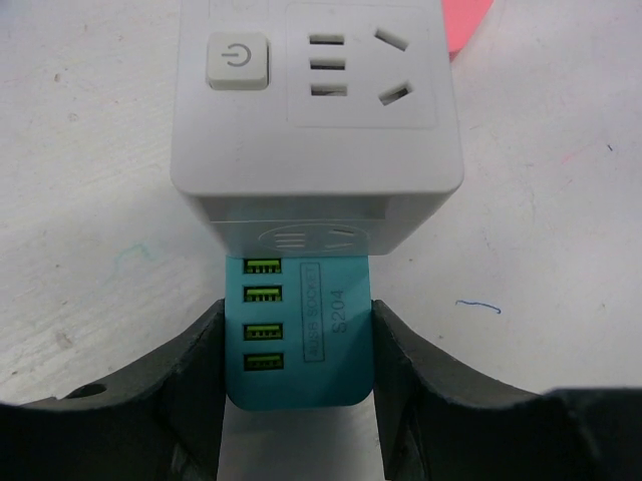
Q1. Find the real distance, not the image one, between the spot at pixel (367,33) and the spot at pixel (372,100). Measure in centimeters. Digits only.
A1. 1.6

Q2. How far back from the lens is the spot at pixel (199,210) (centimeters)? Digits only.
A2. 8.1

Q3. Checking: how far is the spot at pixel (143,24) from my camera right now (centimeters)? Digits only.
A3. 17.3

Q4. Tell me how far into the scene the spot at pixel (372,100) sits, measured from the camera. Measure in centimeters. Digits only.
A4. 8.0

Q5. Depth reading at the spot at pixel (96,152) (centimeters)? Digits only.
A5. 15.5

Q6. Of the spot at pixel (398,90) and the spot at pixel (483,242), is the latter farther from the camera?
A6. yep

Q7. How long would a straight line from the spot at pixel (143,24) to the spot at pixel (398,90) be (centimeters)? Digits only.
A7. 14.8

